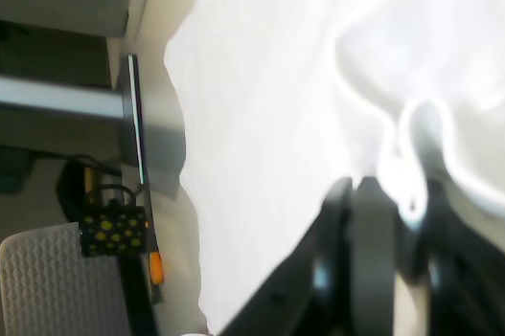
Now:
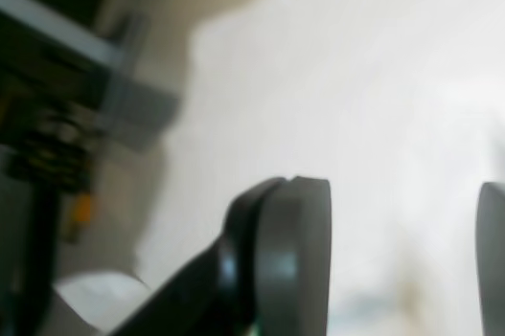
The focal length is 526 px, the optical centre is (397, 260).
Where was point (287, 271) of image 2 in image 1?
moved
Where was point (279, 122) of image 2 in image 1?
[262, 132]
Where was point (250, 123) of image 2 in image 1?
[240, 141]
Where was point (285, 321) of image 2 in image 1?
on the gripper
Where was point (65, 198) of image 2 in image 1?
[143, 259]
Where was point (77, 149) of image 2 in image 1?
[132, 210]
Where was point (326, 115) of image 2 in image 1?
[300, 109]
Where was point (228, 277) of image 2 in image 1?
on the gripper
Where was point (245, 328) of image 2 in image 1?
on the gripper
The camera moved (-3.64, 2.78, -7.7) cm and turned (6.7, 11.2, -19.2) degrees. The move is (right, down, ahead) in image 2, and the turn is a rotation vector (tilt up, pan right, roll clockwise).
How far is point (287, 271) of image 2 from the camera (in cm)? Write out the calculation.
In image 1: it moved, so can't triangulate
Depth ≈ 8.6 cm
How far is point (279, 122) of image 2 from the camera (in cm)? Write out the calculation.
In image 1: (262, 132)
Lens distortion: small
With the camera's turn undone = (262, 132) rotated by (-6.7, -11.2, 19.2) degrees = (195, 133)
Disparity in x = 195 - 279 = -84 px
Pixels from centre = 195 - 397 = -202 px
Depth = (focal length * move right - pixels from centre * move ahead) / disparity = (526 * (-3.64) - (-202) * (-7.7)) / (-84) = (-1914.64 - 1555.4) / (-84) = -3470.04 / (-84) = 41.3 cm
